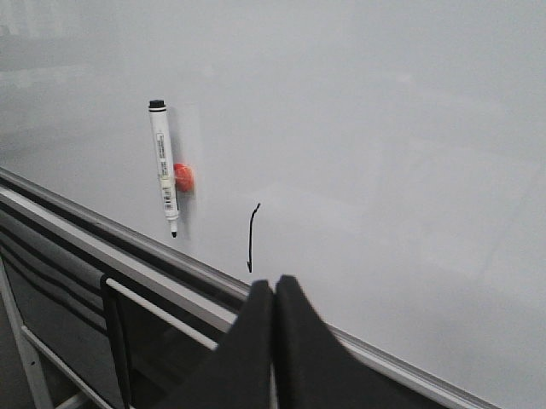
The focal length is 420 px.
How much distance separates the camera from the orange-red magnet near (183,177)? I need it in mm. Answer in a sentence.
The photo places the orange-red magnet near (183,177) at a depth of 405 millimeters.

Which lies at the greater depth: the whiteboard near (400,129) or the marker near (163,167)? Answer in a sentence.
Of the pair the whiteboard near (400,129) and the marker near (163,167), the one farther out is the marker.

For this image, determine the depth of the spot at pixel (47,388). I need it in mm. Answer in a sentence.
The depth of the spot at pixel (47,388) is 1082 millimeters.

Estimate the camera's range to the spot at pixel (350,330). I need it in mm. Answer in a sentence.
The z-distance from the camera to the spot at pixel (350,330) is 343 millimeters.

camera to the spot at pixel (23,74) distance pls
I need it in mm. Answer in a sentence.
The spot at pixel (23,74) is at a depth of 562 millimeters.

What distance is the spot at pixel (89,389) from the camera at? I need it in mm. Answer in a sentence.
The range from the camera to the spot at pixel (89,389) is 786 millimeters.

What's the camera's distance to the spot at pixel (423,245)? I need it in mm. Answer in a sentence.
Along the camera's viewing axis, the spot at pixel (423,245) is 280 millimeters out.

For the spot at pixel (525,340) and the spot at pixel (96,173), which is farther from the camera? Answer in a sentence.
When the spot at pixel (525,340) and the spot at pixel (96,173) are compared by camera distance, the farther is the spot at pixel (96,173).

